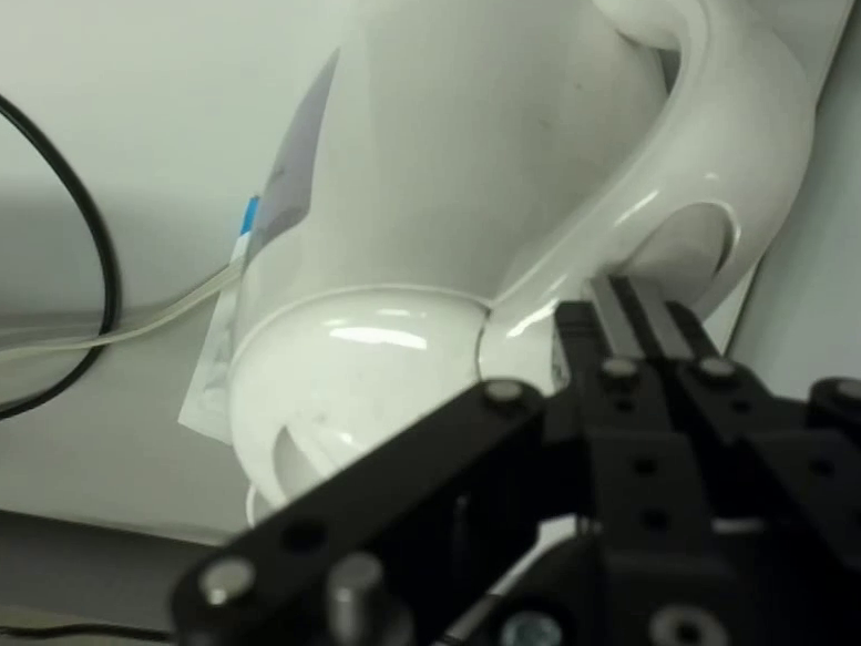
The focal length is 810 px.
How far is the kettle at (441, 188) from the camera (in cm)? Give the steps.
Real span ≈ 14.5 cm
Edges: (245, 270), (786, 46)
Span in the image = √((786 - 245)² + (270 - 46)²) = 586 px
Distance = focal length · real span / span in the image = 810 · 14.5 / 586 = 20.0 cm
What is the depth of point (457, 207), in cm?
19.8
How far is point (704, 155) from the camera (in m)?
0.162
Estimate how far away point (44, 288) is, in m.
0.498
